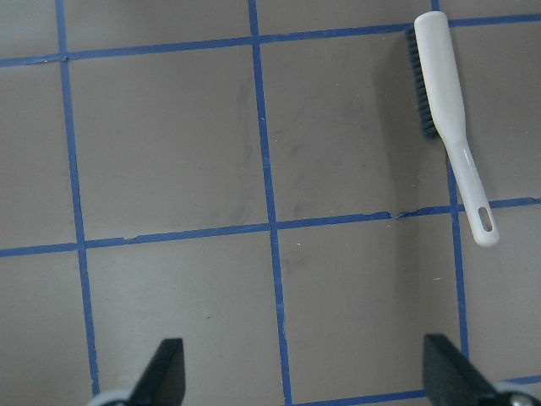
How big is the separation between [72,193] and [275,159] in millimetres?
263

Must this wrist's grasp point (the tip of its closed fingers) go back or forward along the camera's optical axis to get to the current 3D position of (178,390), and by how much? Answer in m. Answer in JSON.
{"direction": "back", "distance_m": 0.023}

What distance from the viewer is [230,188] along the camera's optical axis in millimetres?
504

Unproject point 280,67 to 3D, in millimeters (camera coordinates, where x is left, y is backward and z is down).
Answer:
(-6, -503, -171)

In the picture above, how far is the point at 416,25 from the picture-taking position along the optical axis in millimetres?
466

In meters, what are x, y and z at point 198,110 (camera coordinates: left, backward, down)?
(0.099, -0.501, -0.115)

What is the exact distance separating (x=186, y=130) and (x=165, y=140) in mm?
30

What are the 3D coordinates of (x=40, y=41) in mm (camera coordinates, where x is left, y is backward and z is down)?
(298, -493, -201)

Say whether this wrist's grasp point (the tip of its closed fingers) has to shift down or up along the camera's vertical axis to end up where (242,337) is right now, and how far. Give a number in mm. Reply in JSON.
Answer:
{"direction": "down", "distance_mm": 118}

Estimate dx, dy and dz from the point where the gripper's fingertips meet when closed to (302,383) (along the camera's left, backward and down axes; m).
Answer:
(-0.024, -0.352, 0.180)

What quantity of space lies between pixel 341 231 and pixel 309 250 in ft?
0.161

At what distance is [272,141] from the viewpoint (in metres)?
0.504

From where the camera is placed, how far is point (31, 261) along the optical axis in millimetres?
498

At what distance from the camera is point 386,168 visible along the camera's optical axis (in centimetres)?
51.0

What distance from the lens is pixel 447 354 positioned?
5.05 inches

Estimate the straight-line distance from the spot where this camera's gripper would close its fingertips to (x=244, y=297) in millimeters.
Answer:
358

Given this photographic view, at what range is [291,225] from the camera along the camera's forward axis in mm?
508

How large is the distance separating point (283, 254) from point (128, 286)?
0.204 m

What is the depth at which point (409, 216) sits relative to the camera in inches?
20.15

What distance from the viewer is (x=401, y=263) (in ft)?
1.682

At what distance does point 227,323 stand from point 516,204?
1.351ft

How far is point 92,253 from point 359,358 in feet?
1.222
